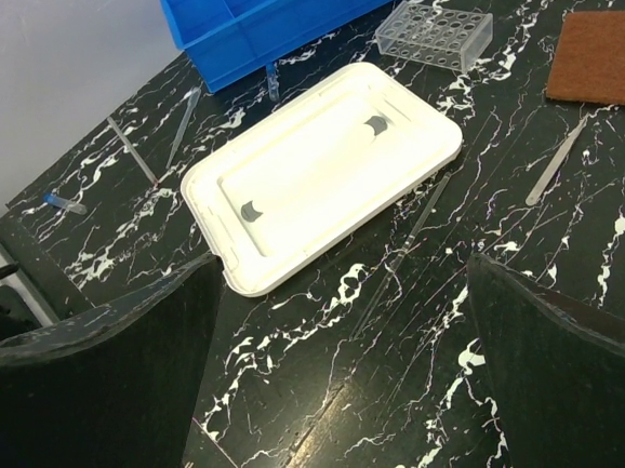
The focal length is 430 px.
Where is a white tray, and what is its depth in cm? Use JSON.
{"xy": [292, 186], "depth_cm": 49.3}
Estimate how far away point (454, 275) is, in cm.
38.7
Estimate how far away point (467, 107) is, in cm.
49.6
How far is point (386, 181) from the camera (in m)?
0.460
